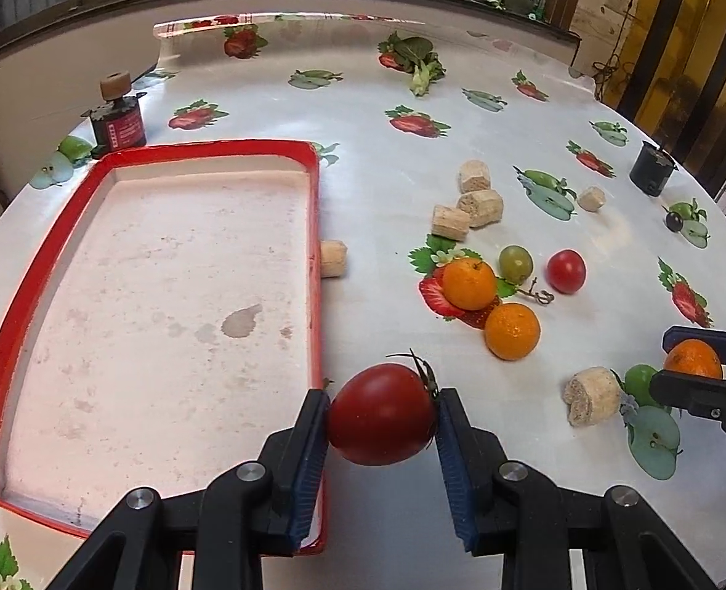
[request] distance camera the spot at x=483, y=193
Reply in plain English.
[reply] Maybe 29.5 cm.
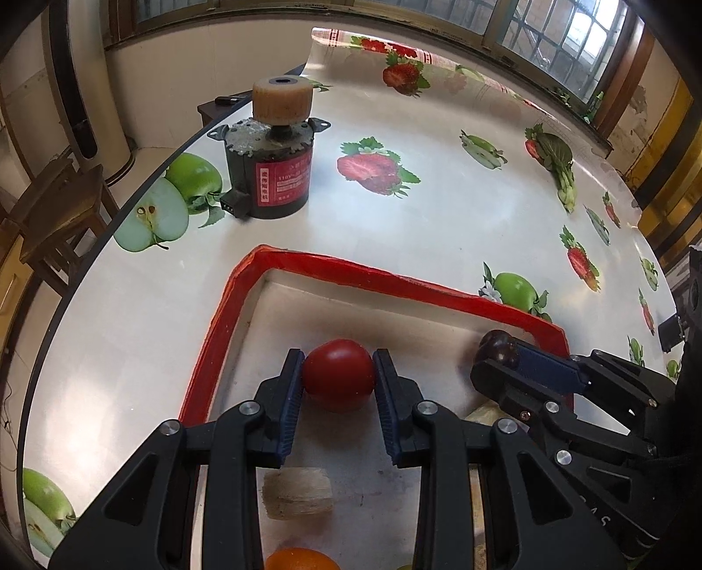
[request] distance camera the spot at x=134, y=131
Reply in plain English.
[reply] Maybe 120.5 cm.
